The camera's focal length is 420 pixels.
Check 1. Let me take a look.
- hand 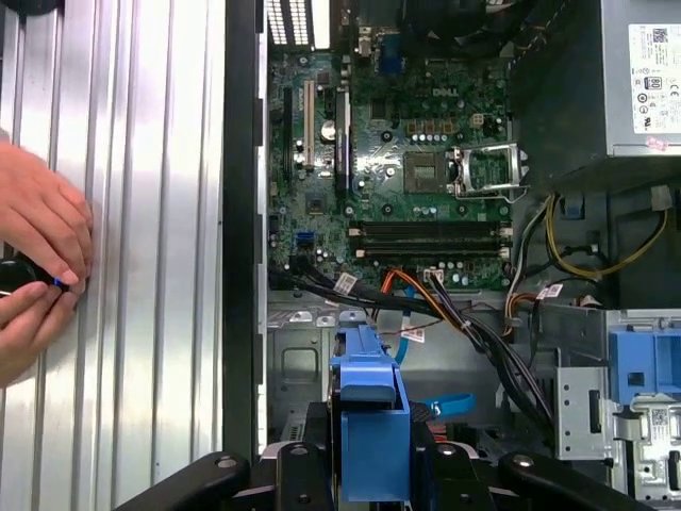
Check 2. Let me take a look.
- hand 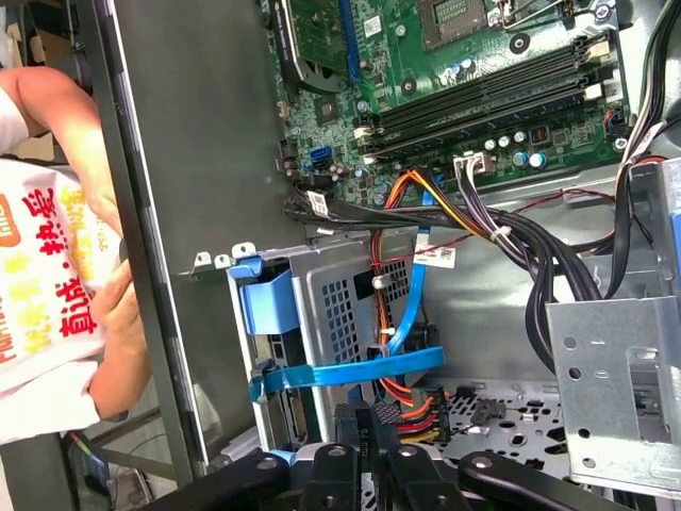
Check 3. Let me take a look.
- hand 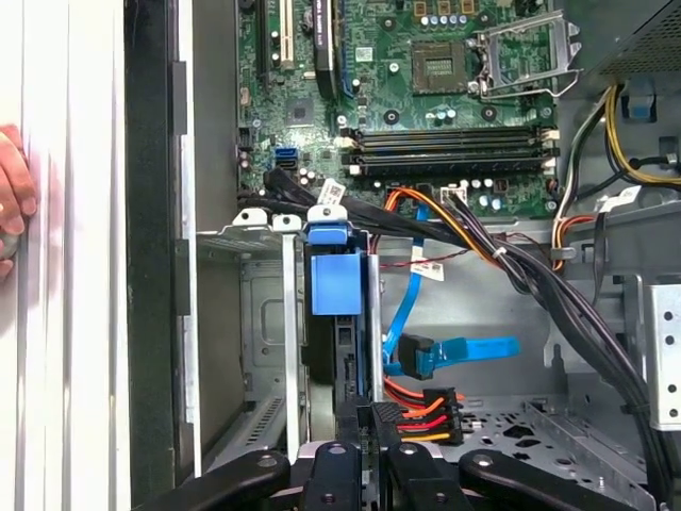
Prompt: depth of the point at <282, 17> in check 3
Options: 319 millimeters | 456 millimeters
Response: 319 millimeters

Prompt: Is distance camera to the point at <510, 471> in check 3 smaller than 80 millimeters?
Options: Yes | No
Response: No

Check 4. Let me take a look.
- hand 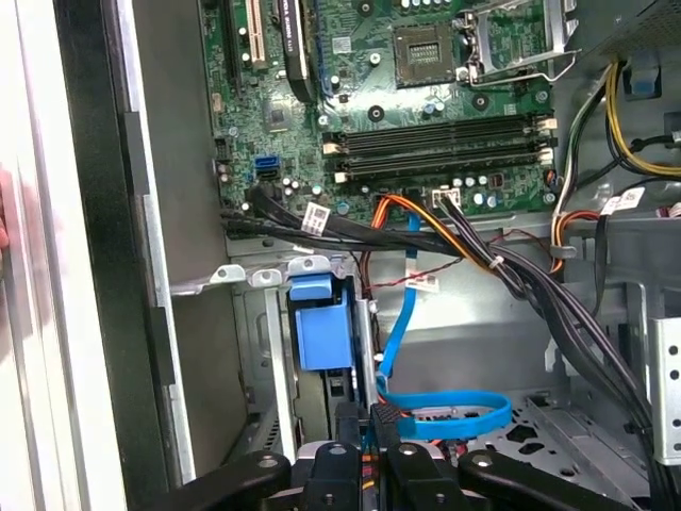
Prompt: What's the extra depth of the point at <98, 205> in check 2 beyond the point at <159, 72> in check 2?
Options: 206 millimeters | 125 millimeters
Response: 206 millimeters

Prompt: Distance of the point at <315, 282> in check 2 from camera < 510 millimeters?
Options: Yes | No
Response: Yes

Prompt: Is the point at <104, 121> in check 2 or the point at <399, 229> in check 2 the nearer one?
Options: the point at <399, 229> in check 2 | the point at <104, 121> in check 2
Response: the point at <104, 121> in check 2

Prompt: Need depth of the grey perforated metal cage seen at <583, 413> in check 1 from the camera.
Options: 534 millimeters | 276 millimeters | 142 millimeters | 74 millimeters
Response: 276 millimeters

